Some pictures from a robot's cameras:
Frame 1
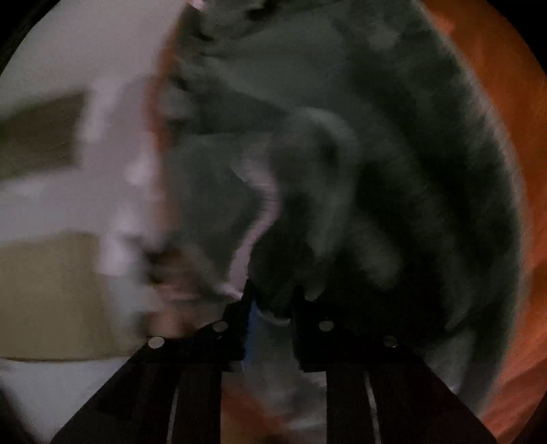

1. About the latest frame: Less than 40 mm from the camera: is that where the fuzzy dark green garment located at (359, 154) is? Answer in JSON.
{"estimate": false}
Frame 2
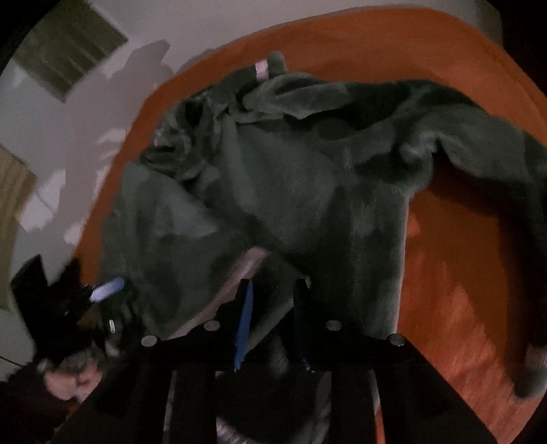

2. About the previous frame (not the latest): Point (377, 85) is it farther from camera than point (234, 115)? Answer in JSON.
{"estimate": false}
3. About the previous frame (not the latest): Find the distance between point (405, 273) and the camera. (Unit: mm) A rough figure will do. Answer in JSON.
{"estimate_mm": 93}
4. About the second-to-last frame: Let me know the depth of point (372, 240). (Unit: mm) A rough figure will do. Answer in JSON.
{"estimate_mm": 107}
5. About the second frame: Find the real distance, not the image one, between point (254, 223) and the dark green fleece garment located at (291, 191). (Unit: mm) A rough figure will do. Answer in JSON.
{"estimate_mm": 40}
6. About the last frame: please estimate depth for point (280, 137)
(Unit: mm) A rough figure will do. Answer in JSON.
{"estimate_mm": 197}
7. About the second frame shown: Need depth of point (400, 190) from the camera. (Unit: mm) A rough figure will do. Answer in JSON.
{"estimate_mm": 127}
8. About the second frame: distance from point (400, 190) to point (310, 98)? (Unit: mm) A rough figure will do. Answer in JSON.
{"estimate_mm": 109}
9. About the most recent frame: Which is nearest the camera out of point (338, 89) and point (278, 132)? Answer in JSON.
{"estimate": "point (338, 89)"}
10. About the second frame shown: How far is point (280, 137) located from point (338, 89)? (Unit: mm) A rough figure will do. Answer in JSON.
{"estimate_mm": 76}
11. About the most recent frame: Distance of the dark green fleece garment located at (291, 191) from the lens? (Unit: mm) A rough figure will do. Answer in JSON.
{"estimate_mm": 169}
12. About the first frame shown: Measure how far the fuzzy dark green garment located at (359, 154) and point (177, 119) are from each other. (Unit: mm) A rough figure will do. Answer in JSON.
{"estimate_mm": 323}
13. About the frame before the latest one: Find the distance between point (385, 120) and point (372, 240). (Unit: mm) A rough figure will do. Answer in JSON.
{"estimate_mm": 67}
